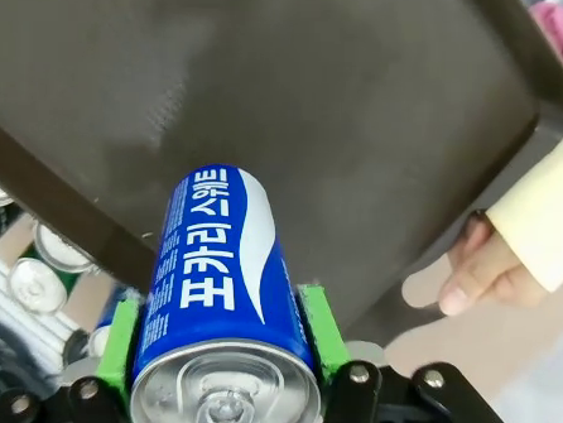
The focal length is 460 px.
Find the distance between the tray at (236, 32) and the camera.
I'd say 250 millimetres.
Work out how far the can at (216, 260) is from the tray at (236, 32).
Roughly 168 millimetres in a straight line.
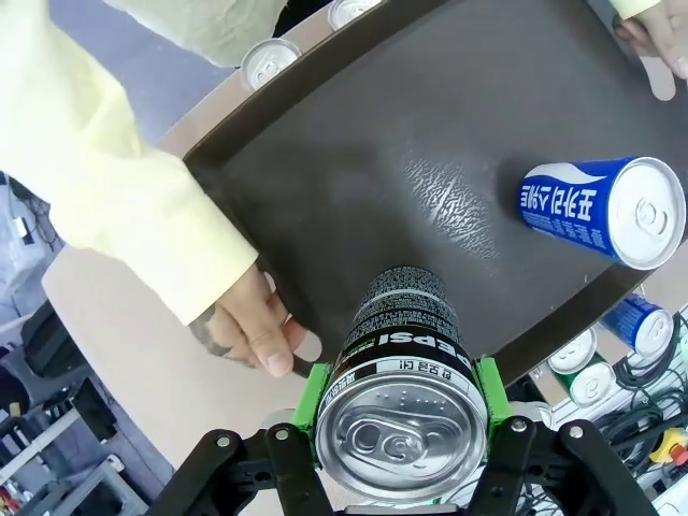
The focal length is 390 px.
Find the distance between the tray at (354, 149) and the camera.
I'd say 275 millimetres.
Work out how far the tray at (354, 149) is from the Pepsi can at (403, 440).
Roughly 217 millimetres in a straight line.
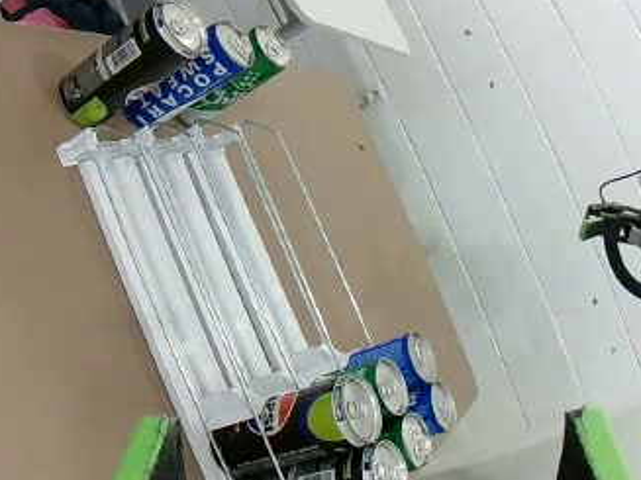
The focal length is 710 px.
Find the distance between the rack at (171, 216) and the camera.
I'd say 647 millimetres.
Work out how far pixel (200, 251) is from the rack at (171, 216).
Roughly 46 millimetres in a straight line.
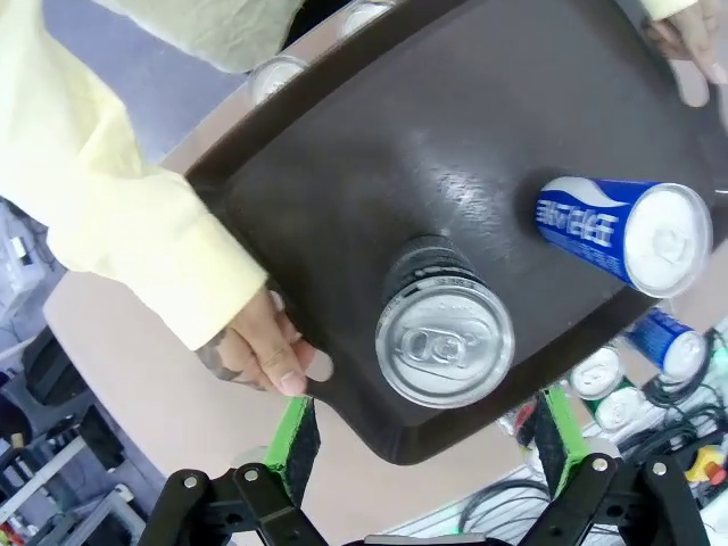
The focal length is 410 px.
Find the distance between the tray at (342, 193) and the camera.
I'd say 291 millimetres.
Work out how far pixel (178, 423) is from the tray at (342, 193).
Roughly 441 millimetres in a straight line.
